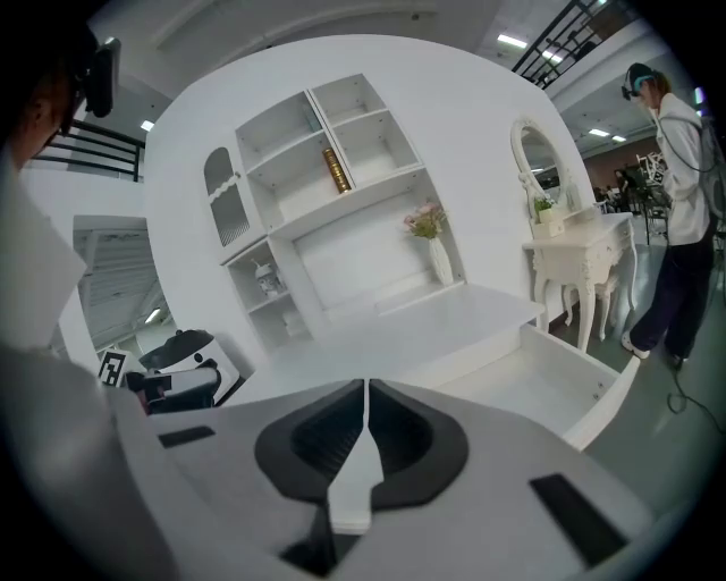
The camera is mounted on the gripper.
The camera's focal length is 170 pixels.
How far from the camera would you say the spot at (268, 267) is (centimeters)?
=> Approximately 70.1 cm.
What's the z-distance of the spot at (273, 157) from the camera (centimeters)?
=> That's 56.3 cm.
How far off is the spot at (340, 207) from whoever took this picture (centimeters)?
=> Close to 69.0 cm.
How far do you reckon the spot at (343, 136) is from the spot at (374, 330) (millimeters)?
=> Close to 856 mm.
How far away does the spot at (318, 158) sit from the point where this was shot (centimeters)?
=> It's about 69.9 cm away.
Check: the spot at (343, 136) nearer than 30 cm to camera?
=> No.
